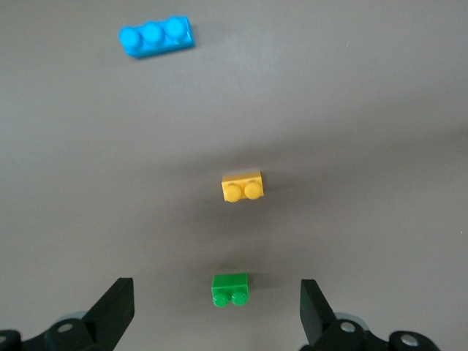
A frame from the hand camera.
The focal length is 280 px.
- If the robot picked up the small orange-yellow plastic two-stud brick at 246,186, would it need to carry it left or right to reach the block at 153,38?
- Left.
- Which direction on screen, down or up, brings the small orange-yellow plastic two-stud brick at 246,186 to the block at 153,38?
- Up.
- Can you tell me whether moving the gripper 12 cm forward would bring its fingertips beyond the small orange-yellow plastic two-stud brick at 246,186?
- Nope.
